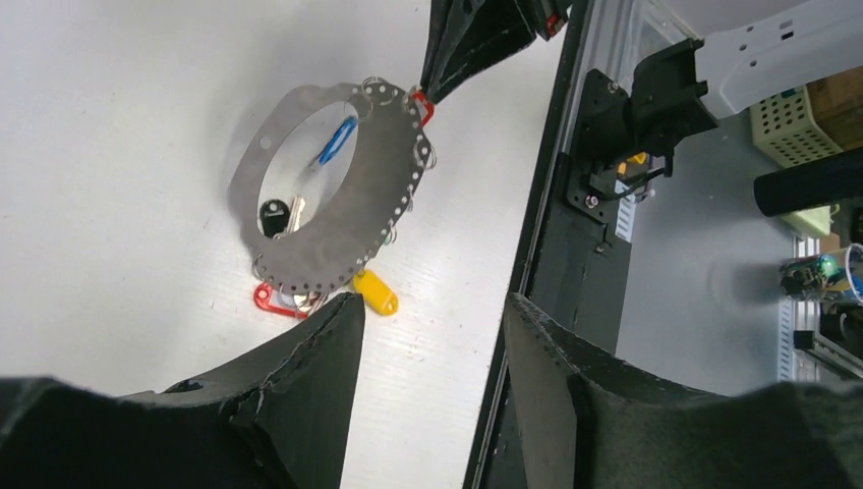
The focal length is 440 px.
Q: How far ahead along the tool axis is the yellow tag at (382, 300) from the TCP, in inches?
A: 4.8
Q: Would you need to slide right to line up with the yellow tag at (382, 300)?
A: no
